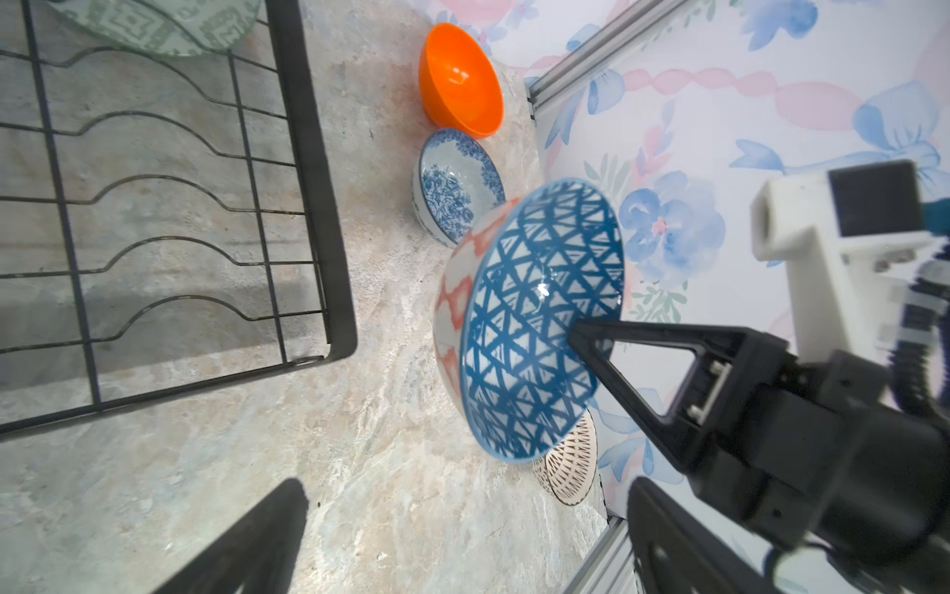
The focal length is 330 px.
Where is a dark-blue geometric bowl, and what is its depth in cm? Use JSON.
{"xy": [534, 318], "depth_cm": 19.7}
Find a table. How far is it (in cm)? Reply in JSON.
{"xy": [359, 463], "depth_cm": 28.4}
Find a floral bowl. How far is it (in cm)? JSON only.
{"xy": [454, 187], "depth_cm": 38.6}
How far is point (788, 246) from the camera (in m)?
0.150
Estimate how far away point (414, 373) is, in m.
0.332
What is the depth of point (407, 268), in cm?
34.3
